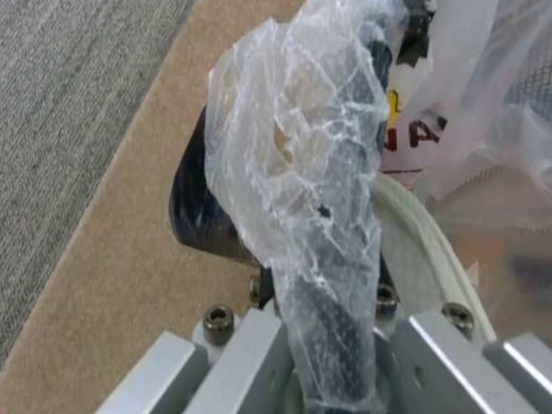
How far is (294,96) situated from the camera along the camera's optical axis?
10.9cm

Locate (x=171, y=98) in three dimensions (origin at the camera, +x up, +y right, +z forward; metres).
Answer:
(0.112, -0.144, 0.487)

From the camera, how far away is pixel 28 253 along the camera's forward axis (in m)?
0.40

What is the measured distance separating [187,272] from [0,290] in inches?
7.99

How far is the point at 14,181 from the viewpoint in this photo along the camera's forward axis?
1.390 ft

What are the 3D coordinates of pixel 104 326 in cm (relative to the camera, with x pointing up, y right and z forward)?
(-10.0, -19.0, 38.8)

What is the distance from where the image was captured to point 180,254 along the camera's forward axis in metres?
0.43

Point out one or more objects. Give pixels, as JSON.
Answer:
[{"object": "bag", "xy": [294, 171]}]

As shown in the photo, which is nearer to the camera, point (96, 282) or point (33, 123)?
point (96, 282)

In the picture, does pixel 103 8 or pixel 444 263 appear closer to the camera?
pixel 444 263

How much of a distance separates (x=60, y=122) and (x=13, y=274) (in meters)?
0.15

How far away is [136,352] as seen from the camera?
38.6 centimetres

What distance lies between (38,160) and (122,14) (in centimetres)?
20.0

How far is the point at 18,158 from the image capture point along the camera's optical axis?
433 millimetres

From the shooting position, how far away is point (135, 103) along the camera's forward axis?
1.579 ft

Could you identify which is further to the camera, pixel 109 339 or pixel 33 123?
pixel 33 123

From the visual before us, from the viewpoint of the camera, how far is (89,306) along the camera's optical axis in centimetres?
39.2

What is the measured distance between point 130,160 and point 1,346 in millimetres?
205
